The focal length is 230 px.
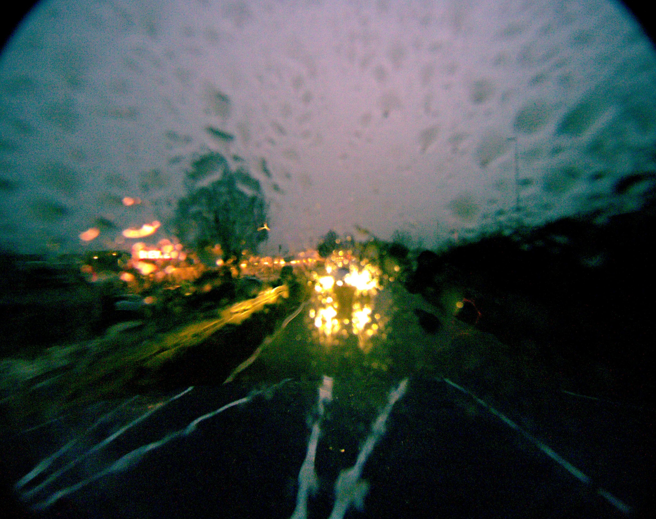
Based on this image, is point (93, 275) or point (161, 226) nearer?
point (161, 226)

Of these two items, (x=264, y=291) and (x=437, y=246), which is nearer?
(x=264, y=291)

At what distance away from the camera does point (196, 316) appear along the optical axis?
15.8 meters

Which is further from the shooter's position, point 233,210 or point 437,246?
point 437,246

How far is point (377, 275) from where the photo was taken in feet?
186

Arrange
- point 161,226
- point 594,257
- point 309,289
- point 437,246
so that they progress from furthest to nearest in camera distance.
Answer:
point 437,246, point 309,289, point 161,226, point 594,257

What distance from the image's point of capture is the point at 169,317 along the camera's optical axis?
1606 centimetres

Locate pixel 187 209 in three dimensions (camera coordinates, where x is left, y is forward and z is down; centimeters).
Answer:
(563, 918, -208)

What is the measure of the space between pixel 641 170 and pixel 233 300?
24.1 metres

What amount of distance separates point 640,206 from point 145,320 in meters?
21.2

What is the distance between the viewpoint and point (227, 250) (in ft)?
31.9

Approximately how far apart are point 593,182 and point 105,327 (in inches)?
799

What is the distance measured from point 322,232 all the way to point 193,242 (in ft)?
83.6

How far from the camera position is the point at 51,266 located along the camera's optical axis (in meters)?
28.6

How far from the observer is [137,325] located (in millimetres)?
14615

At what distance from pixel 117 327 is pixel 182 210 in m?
10.5

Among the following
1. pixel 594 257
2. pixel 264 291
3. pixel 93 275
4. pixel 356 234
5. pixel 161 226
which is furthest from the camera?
pixel 356 234

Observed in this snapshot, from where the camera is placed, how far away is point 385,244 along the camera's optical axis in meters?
66.0

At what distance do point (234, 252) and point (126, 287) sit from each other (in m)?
36.6

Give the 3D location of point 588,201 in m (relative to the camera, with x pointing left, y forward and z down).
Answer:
(-2.84, 2.53, -0.66)

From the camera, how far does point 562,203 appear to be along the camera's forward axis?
2549 millimetres

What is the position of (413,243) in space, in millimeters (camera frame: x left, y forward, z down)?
(-6206, 16923, -1343)

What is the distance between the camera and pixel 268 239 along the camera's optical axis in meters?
10.1
